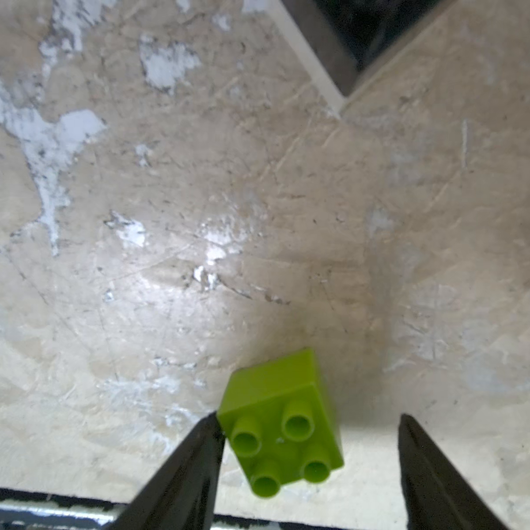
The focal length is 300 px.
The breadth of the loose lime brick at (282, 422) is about 0.031 metres.
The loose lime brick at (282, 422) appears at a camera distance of 0.085 metres.
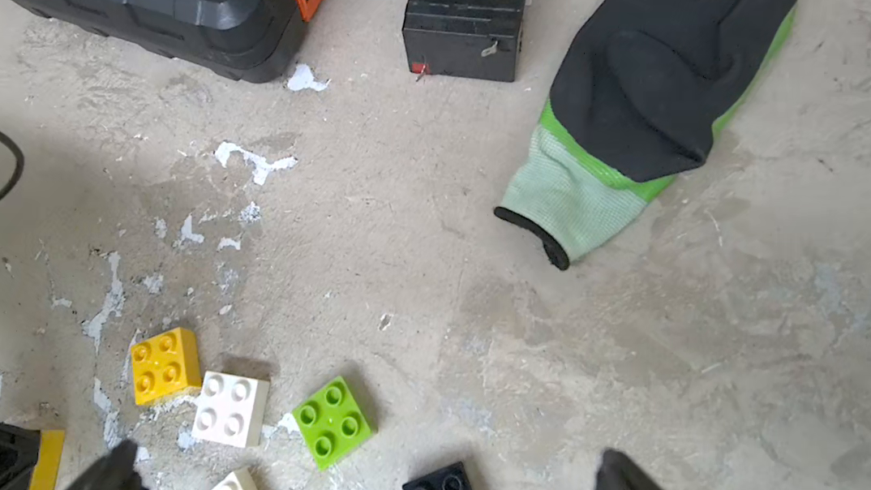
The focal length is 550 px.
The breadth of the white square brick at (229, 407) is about 0.035 metres.
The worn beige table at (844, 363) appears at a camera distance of 0.264 metres.
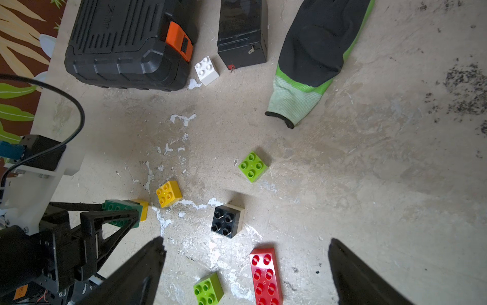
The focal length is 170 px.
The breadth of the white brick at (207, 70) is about 0.031 metres.
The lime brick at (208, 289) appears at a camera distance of 0.243 metres.
